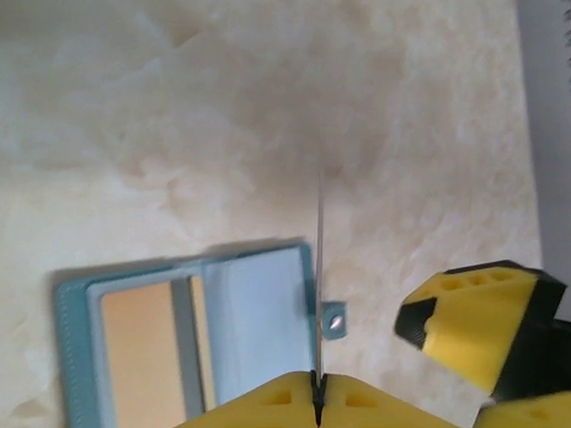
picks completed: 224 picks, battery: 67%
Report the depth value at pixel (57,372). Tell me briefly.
Close to 0.218 meters.
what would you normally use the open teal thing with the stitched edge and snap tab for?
it looks like a wallet or card holder, normally used to carry cards.
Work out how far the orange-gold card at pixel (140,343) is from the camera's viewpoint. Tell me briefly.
About 0.236 meters from the camera.
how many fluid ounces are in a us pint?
16 fluid ounces
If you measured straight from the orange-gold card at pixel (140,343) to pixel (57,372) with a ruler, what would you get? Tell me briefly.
About 0.037 meters, straight-line.
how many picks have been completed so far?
224 picks
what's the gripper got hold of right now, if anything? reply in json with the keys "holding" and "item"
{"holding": true, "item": "thin, straight greyish strip"}
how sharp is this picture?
pretty blurry and soft
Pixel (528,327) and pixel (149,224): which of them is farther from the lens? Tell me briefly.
Pixel (149,224) is deeper.
